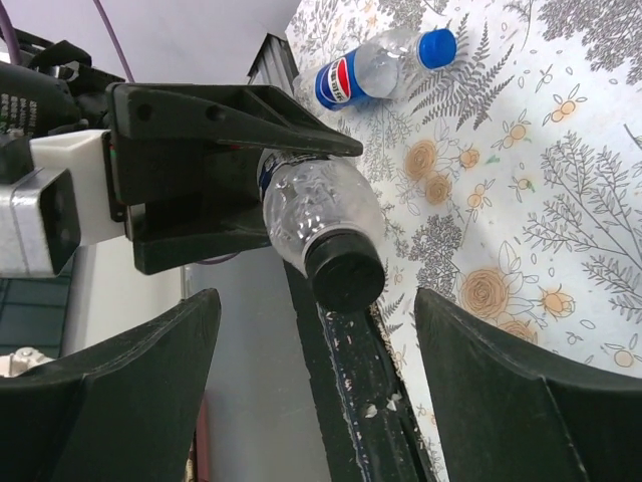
The blue cap at 437,44: how far in front of the fingers, along the direction the hand points?
0.262 m.
With 0.15 m more along my pointing direction, would I still be short of the blue label at 337,90? (yes/no)
Yes.
For alignment with the black cap at 344,270, what lateral step should the arm take?
0.010 m to the right.
